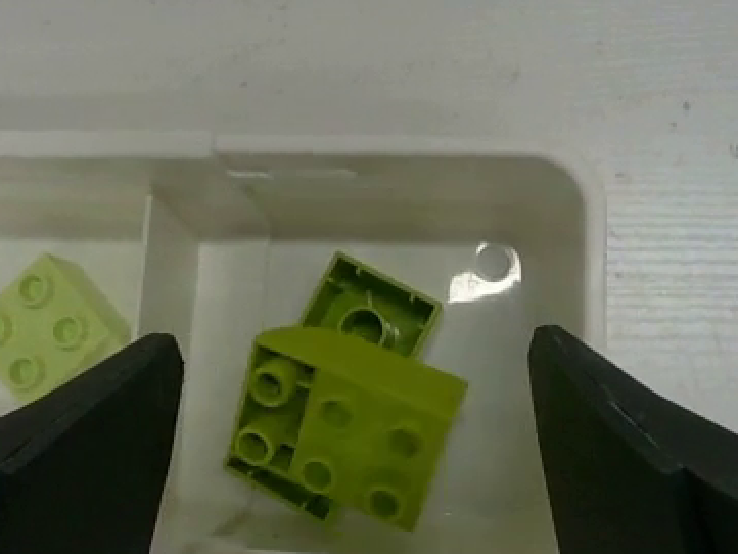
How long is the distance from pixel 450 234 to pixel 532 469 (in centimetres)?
6.9

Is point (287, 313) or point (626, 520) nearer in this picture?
point (626, 520)

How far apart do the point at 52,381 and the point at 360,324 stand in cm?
8.5

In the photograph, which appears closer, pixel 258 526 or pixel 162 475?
pixel 162 475

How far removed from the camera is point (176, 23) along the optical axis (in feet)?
0.85

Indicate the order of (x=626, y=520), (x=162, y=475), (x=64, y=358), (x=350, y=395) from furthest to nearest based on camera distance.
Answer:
(x=64, y=358), (x=350, y=395), (x=162, y=475), (x=626, y=520)

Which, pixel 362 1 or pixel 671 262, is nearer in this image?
pixel 671 262

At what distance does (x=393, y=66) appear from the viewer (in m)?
0.25

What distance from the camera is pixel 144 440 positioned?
0.13m

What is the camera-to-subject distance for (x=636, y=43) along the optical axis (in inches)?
9.36

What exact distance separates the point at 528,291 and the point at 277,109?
0.10 meters

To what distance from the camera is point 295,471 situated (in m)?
0.19

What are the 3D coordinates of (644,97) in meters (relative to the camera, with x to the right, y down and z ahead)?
(0.081, -0.053, 0.235)

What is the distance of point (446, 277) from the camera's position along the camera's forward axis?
0.765 ft

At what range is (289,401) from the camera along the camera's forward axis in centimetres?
20.1

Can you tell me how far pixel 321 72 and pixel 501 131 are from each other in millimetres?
59

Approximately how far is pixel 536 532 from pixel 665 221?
0.09 m

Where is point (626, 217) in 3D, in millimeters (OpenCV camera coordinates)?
(74, -17, 230)

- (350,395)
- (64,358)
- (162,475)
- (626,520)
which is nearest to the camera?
(626,520)

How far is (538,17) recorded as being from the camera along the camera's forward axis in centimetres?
24.3

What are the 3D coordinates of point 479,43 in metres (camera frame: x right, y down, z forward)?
(0.034, -0.071, 0.244)

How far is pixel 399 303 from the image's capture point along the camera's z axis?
0.696 feet

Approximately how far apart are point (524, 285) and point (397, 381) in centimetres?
5.5
